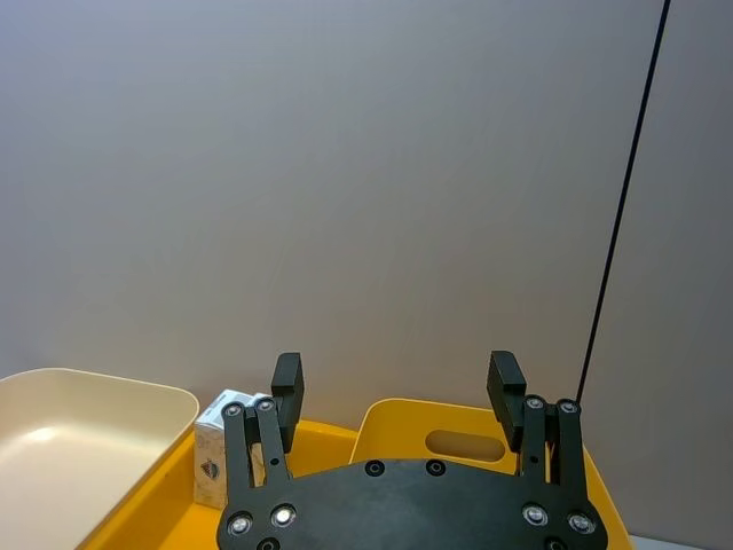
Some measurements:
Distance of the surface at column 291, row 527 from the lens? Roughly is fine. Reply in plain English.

11 cm, roughly.

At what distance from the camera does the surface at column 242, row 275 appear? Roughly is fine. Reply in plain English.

Depth: 46 cm.

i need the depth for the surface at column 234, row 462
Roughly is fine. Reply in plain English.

Depth: 13 cm.

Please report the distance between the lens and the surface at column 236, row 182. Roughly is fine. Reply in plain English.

Approximately 43 cm.

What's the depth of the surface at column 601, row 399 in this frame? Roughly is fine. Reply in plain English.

Its depth is about 42 cm.

